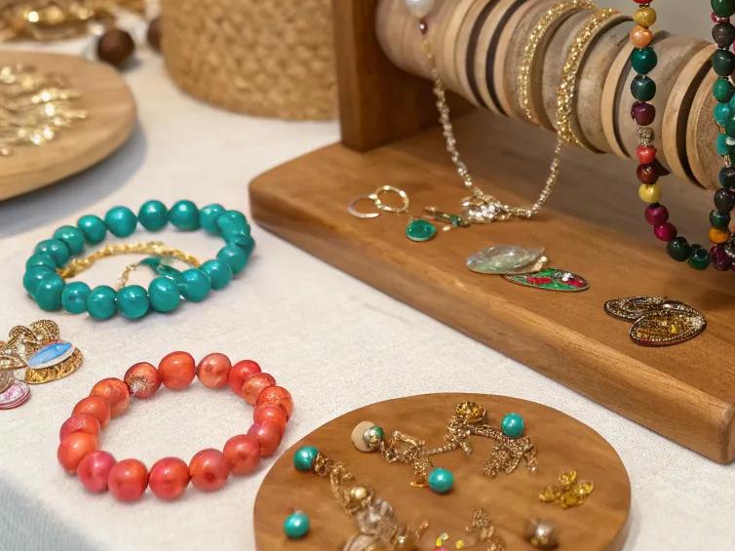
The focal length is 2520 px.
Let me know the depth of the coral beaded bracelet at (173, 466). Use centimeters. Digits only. 79.7
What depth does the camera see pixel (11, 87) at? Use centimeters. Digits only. 102.7
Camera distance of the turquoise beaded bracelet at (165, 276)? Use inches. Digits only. 35.6
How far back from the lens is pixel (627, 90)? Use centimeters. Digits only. 87.4
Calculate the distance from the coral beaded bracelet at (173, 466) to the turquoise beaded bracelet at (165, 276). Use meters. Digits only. 0.119
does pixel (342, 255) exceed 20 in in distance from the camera Yep
